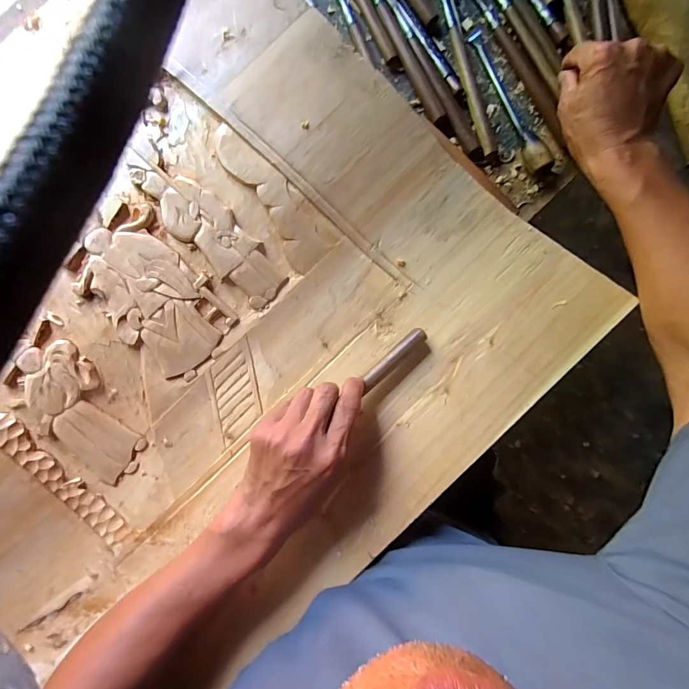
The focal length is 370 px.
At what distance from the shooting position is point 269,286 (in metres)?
0.39

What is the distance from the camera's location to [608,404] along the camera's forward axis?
90.8 cm

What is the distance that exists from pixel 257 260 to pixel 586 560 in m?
0.37

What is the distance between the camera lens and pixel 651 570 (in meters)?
0.22

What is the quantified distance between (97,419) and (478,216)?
1.504 feet

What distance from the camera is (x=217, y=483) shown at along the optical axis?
0.40 metres

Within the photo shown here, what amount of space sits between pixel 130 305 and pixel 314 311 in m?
0.18

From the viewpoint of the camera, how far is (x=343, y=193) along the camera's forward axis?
1.259ft

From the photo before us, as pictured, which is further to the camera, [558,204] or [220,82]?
[558,204]

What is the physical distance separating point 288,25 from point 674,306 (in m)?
0.44

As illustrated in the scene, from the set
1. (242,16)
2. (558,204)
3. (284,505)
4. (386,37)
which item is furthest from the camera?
(558,204)

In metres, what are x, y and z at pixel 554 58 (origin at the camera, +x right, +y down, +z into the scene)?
(0.248, -0.337, 0.432)

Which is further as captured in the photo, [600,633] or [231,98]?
[231,98]

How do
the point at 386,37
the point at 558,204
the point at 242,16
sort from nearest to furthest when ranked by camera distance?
the point at 242,16 < the point at 386,37 < the point at 558,204

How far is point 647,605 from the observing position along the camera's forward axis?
0.20m

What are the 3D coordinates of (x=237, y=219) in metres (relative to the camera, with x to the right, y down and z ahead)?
(-0.111, -0.129, 0.379)

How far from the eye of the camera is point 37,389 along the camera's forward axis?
36.8cm

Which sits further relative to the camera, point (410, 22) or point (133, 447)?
point (410, 22)

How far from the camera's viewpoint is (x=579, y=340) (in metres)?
0.37

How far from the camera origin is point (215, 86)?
1.191 ft

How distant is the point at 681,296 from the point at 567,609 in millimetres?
265

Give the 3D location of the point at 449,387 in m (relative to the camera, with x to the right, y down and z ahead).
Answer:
(0.109, 0.045, 0.381)

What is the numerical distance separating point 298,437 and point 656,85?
0.45 meters
